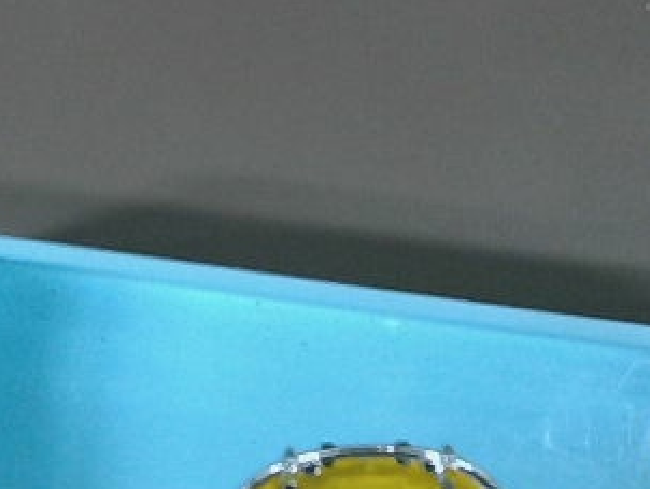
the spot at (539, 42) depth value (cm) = 33.3
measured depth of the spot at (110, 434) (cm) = 32.2
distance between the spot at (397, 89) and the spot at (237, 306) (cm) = 8.9
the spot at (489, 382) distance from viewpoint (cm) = 33.1
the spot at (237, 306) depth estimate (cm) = 32.5
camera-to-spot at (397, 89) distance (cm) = 32.9
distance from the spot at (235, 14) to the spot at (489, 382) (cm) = 14.7
